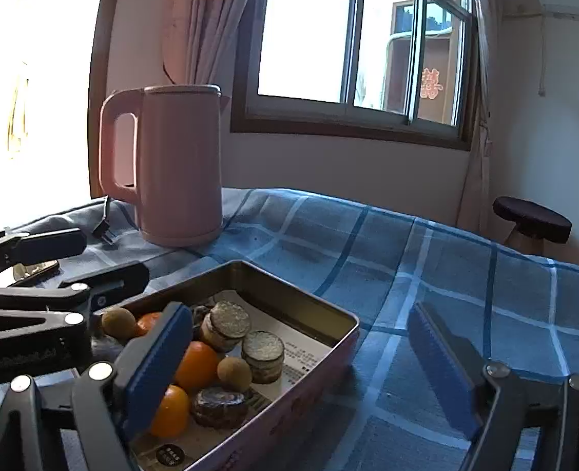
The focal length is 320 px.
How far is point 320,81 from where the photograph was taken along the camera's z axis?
1399 millimetres

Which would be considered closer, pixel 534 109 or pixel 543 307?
pixel 543 307

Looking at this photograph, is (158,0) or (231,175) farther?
(231,175)

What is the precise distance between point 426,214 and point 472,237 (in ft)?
5.993

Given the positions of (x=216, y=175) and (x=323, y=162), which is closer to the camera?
(x=216, y=175)

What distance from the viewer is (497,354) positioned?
262 millimetres

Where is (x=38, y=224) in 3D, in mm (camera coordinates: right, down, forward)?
(-391, -11, 374)

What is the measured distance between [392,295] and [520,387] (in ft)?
0.984

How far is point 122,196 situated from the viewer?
16.72 inches

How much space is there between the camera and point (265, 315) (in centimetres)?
31.4

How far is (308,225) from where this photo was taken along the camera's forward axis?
0.473 meters

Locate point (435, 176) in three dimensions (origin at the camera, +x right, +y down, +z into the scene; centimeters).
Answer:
(101.3, -39.9, 198.8)

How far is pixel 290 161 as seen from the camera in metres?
1.372

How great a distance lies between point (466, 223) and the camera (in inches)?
89.00

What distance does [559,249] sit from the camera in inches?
67.26

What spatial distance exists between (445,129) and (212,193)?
2.079 m

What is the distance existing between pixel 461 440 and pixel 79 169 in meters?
1.290
